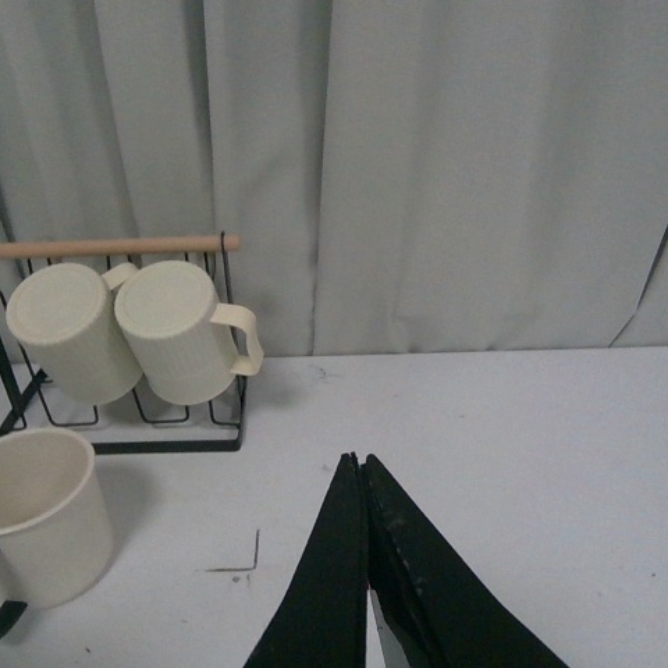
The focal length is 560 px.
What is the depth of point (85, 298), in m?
0.399
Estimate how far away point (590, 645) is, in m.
0.338
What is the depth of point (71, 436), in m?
0.382
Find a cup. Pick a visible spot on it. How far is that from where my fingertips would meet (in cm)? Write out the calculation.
Where the fingertips would meet: at (334, 465), depth ≈ 10.0 cm
Cup: at (22, 501), depth ≈ 39.8 cm
Forward = object depth - fingertip depth = 39.8 - 10.0 = 29.8 cm
Right of the fingertips ≈ -20.2 cm
Down from the fingertips ≈ 9.4 cm
Distance = √(forward² + right² + down²) = √(29.8² + (-20.2)² + 9.4²) = 37.2 cm
